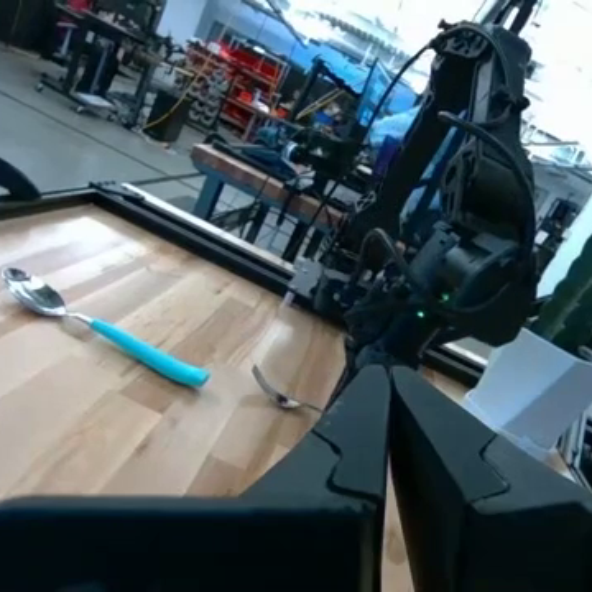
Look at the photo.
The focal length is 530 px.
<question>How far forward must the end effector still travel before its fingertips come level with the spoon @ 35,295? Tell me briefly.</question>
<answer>31.3 cm ahead.</answer>
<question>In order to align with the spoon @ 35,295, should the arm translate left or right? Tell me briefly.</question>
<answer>left</answer>
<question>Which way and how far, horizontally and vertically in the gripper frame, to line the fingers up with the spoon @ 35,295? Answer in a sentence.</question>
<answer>It's 26.8 cm left and 8.9 cm down in the gripper's frame.</answer>
